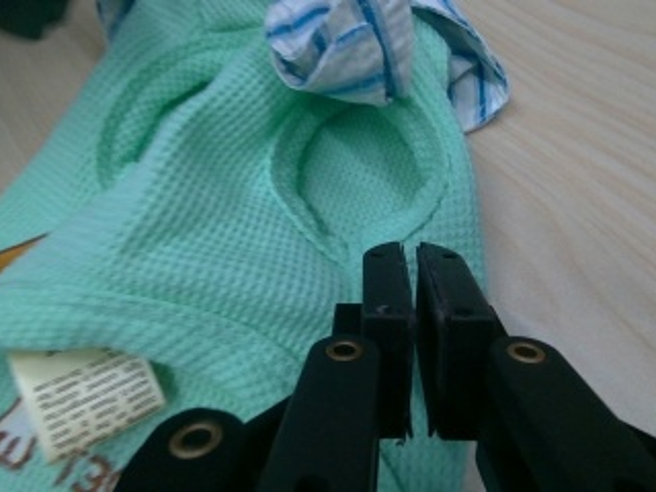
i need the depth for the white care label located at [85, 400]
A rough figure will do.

about 90 mm

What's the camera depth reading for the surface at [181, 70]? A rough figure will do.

about 151 mm

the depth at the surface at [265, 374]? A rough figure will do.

about 89 mm

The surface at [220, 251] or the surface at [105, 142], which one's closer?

the surface at [220, 251]

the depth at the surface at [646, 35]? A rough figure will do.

about 164 mm

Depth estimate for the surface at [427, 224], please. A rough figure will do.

about 102 mm

